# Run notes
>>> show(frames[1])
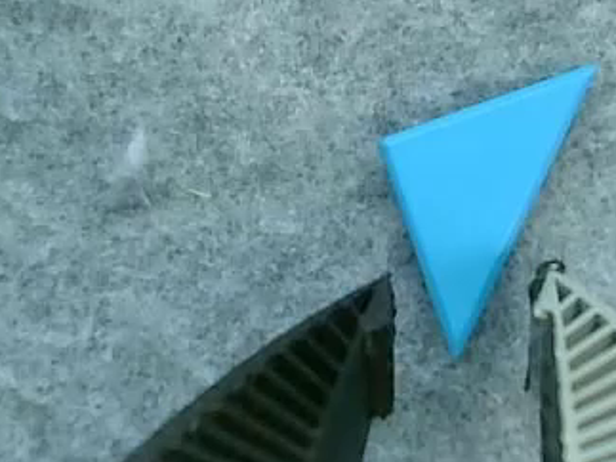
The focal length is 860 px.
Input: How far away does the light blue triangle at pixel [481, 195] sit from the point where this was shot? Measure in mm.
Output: 125 mm
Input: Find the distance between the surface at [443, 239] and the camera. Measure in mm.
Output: 126 mm
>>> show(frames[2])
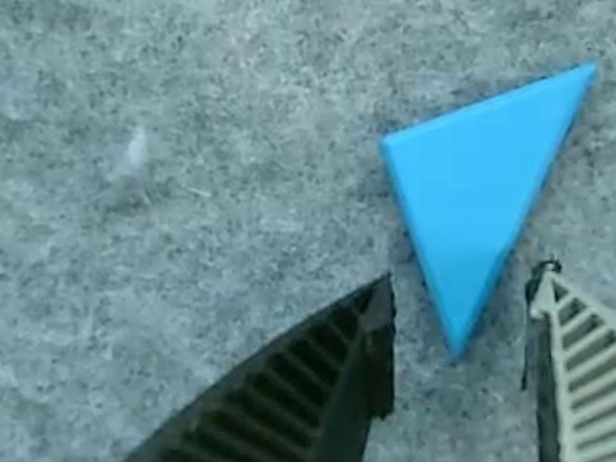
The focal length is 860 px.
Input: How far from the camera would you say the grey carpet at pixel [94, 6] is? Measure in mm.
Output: 151 mm
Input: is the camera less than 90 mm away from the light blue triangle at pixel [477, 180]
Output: No
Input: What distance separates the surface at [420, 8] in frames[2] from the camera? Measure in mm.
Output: 136 mm
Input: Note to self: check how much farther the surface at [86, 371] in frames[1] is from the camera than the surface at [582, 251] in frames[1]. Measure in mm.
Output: 21 mm
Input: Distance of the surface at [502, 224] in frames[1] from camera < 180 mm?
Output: Yes
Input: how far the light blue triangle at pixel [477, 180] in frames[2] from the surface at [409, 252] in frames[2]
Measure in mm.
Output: 18 mm
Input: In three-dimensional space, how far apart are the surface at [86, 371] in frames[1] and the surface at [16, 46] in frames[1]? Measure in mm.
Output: 57 mm
